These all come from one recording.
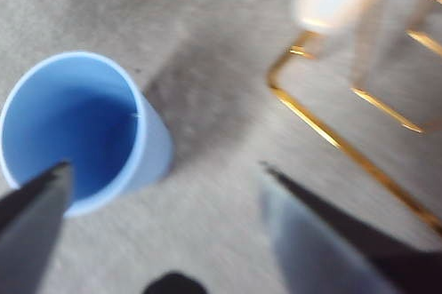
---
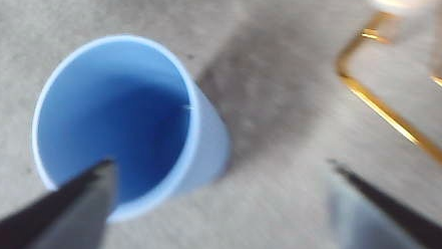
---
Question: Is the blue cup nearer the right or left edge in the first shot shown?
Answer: left

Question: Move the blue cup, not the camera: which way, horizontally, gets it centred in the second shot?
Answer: right

